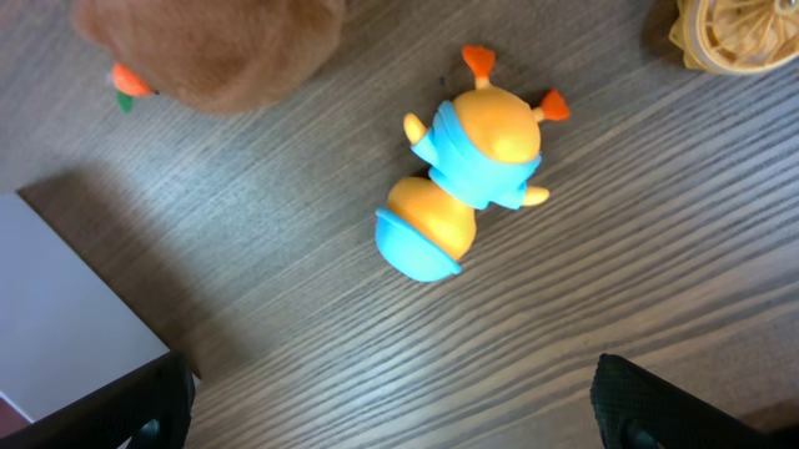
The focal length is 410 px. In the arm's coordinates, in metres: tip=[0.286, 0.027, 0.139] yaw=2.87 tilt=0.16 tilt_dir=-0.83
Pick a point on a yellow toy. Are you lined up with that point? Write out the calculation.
Yellow toy: pixel (478, 147)
Going straight down, the gripper lands at: (426, 221)
Offset right in the image ≈ 0.022 m
Offset up in the image ≈ 0.036 m
Image right, in the arm's axes = (cos(yaw), sin(yaw)) = (cos(2.87), sin(2.87)) = (-0.963, 0.268)
Image up, in the arm's axes = (-sin(yaw), cos(yaw)) = (-0.268, -0.963)
Move = offset right × image right + offset up × image up = 0.022 × (-0.963, 0.268) + 0.036 × (-0.268, -0.963) = (-0.031, -0.029) m
Goal = tip + move = (0.286, 0.027) + (-0.031, -0.029) = (0.255, -0.002) m
Length of the move = √((-0.031)² + (-0.029)²) = 0.042 m
Lined up (within 0.02 m)? 0.042 ≥ 0.02, so no
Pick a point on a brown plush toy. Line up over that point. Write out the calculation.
Brown plush toy: pixel (222, 54)
Going straight down, the gripper lands at: (426, 221)
Offset right in the image ≈ -0.072 m
Offset up in the image ≈ 0.073 m
Image right, in the arm's axes = (cos(yaw), sin(yaw)) = (cos(2.87), sin(2.87)) = (-0.963, 0.268)
Image up, in the arm's axes = (-sin(yaw), cos(yaw)) = (-0.268, -0.963)
Move = offset right × image right + offset up × image up = -0.072 × (-0.963, 0.268) + 0.073 × (-0.268, -0.963) = (0.050, -0.090) m
Goal = tip + move = (0.286, 0.027) + (0.050, -0.090) = (0.336, -0.063) m
Length of the move = √(0.050² + (-0.090)²) = 0.103 m
Lined up already (within 0.02 m)? 0.103 ≥ 0.02, so no
